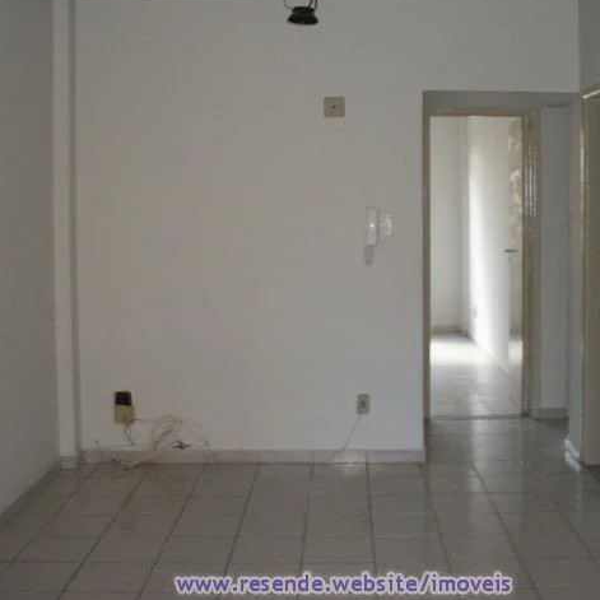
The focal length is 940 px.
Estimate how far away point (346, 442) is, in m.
5.431
